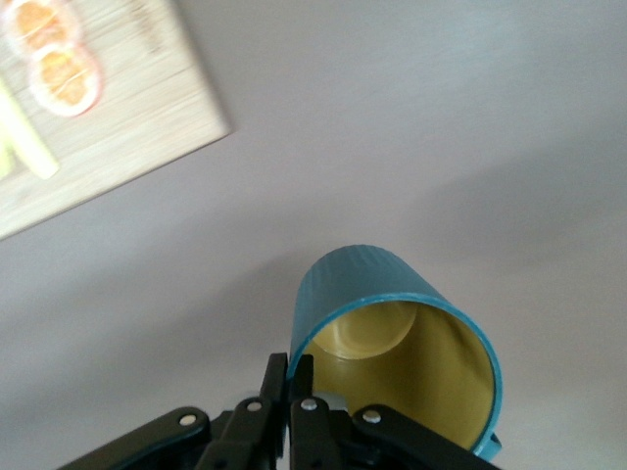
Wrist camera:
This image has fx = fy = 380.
The cup located at (391, 337) appears at a camera distance of 22.1cm.
Pixel (411, 74) appears at a camera distance of 34.0cm.
Pixel (240, 221) appears at a camera distance of 38.1cm.
Pixel (183, 286) appears at a camera distance of 40.0cm.
Pixel (487, 217) appears at a camera distance of 36.7cm.
Pixel (374, 164) appears at a camera distance of 36.1cm.
The distance from the camera to pixel (436, 137) is 35.2cm.
Looking through the camera, pixel (192, 389) is about 42.9cm away.
